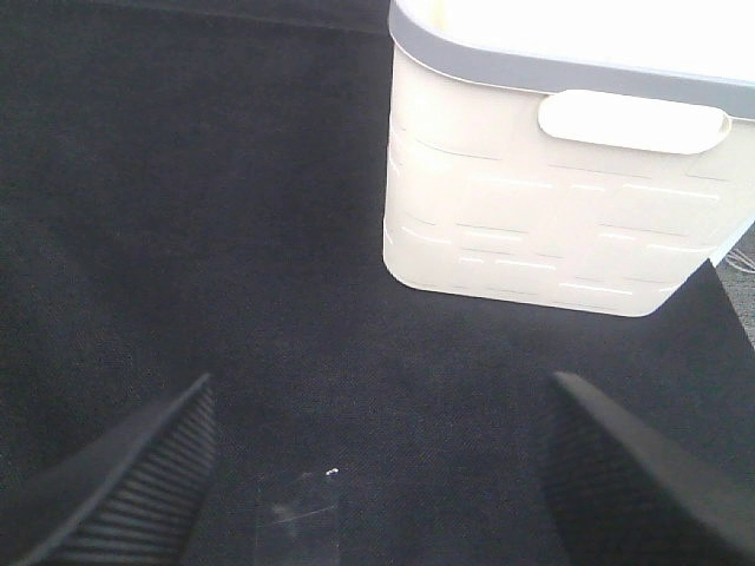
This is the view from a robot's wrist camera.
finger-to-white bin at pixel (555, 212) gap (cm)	26.2
